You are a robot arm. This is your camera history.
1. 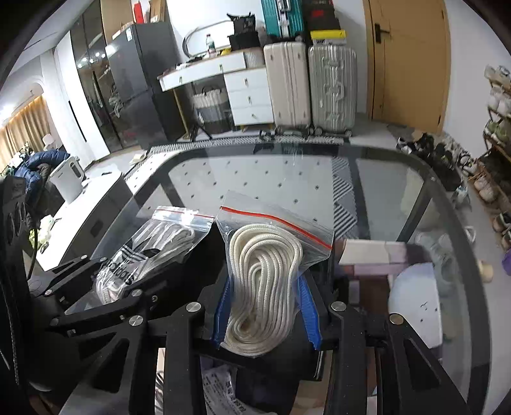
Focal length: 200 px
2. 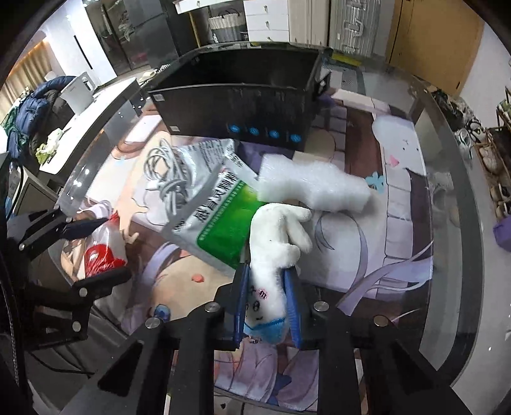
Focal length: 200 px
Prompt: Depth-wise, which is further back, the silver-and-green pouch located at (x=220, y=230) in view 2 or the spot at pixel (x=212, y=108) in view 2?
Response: It would be the spot at pixel (x=212, y=108) in view 2.

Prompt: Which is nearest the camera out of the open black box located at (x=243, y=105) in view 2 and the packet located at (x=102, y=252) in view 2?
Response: The packet sits closer.

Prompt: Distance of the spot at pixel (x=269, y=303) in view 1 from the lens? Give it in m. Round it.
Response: The depth is 0.10 m.

